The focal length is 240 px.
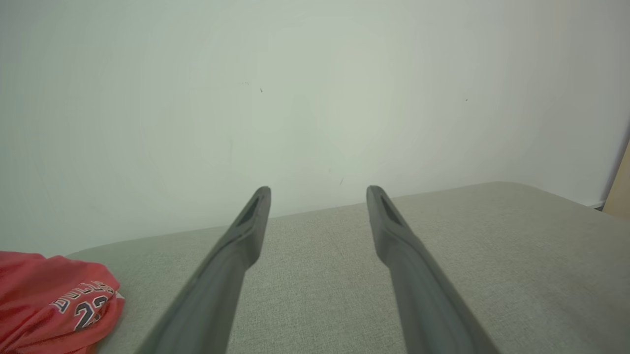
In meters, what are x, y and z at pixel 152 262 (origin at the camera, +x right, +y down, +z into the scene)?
(-0.251, 0.115, 0.361)

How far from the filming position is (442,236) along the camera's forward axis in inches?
14.98

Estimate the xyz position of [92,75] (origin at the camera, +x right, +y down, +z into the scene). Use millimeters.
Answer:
(-446, -226, 453)

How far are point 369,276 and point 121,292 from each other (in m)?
0.326

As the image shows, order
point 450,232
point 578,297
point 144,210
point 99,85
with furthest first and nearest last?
1. point 144,210
2. point 99,85
3. point 450,232
4. point 578,297

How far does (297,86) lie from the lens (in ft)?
1.826

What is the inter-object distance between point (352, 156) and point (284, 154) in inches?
7.25

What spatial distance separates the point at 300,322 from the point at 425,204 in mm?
362

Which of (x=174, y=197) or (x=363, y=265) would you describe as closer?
(x=363, y=265)

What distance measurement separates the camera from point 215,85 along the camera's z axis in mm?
515

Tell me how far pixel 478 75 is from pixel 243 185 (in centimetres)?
71.5

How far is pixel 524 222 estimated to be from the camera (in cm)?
41.4

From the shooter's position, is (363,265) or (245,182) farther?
(245,182)

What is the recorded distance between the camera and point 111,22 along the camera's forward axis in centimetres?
43.3

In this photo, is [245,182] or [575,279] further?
[245,182]

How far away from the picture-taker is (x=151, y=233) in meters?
0.588

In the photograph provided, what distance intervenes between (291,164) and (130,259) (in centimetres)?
38.2

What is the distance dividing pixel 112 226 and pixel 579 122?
1506 millimetres

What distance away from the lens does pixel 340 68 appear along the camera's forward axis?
0.564m

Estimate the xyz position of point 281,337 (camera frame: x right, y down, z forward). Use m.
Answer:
(-0.034, 0.151, 0.238)

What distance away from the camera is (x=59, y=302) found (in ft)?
0.664

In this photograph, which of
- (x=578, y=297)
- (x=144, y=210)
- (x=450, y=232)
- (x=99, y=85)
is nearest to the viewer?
(x=578, y=297)

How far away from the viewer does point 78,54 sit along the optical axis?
0.435 metres
